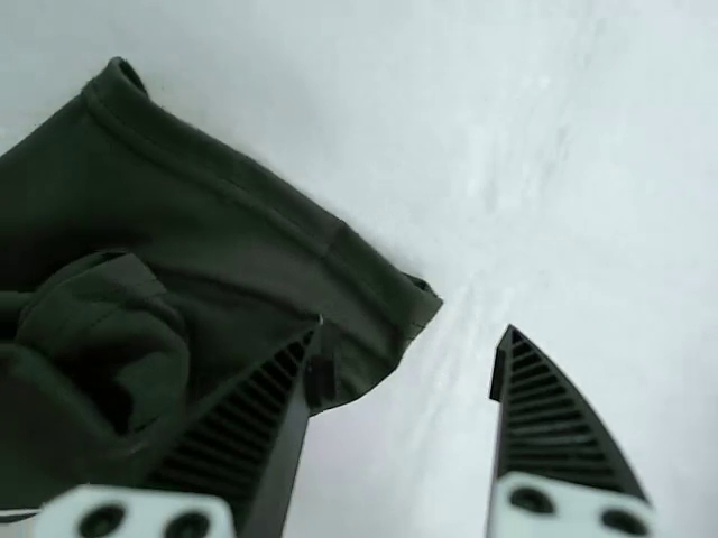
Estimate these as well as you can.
Between the spot at (252,506) and the spot at (62,103), the object deeper in the scene is the spot at (62,103).
